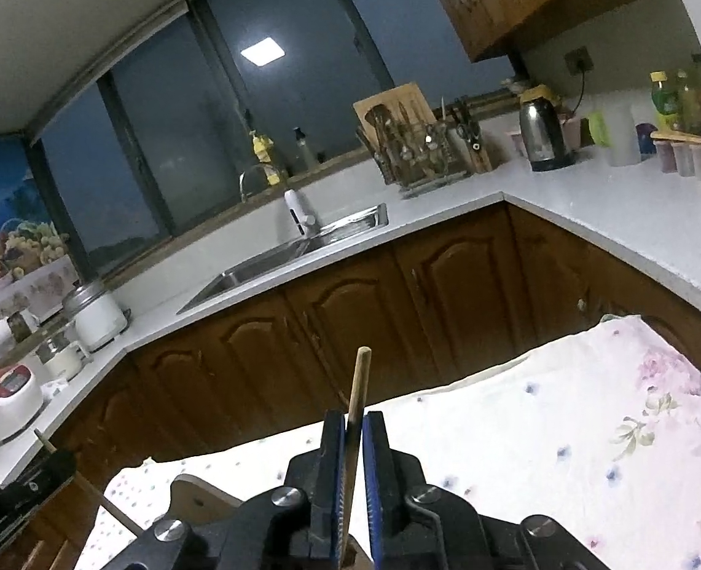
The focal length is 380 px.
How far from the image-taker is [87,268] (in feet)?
6.277

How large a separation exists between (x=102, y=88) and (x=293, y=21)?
1132mm

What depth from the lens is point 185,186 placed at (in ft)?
5.857

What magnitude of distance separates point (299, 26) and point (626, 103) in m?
1.447

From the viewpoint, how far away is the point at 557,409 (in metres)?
0.310

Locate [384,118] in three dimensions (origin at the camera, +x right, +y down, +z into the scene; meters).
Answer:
(0.129, -0.630, 1.326)

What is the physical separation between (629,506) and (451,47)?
1.865 metres

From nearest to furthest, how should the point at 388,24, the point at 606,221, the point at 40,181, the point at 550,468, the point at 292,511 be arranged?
the point at 292,511
the point at 550,468
the point at 606,221
the point at 388,24
the point at 40,181

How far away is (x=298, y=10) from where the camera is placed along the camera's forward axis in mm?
1486

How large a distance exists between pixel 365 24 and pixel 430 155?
0.800 metres

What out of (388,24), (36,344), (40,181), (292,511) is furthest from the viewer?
(40,181)

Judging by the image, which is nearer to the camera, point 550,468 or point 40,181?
point 550,468

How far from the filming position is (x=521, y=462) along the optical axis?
0.919 feet

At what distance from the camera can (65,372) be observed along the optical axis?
1171 millimetres

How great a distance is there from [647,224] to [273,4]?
1.852 m

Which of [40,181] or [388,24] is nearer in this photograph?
[388,24]

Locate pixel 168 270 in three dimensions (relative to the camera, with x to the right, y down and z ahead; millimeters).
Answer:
(-913, -87, 1744)

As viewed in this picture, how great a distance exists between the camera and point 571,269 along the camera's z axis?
706 mm

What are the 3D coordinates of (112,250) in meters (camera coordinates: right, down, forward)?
(-1.395, -0.235, 1.911)

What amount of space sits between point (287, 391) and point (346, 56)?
150.2cm

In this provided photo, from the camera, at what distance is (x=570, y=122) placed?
1.111 metres

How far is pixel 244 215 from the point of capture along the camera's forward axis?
1.642 m

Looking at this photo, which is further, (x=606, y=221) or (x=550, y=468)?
(x=606, y=221)
